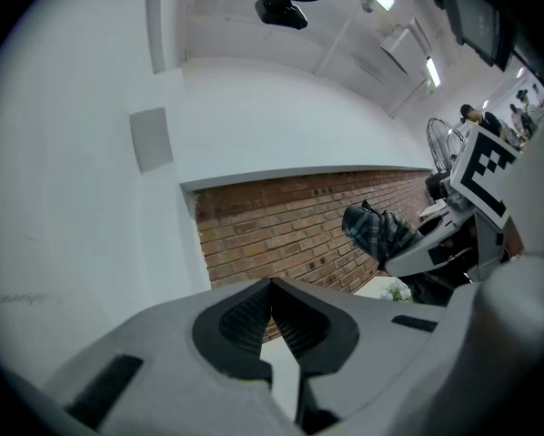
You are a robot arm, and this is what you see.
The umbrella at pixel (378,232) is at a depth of 16 cm.
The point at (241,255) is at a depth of 64 cm.
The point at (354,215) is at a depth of 18 cm.
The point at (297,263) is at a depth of 71 cm.
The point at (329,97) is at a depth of 121 cm.
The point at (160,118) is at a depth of 35 cm.
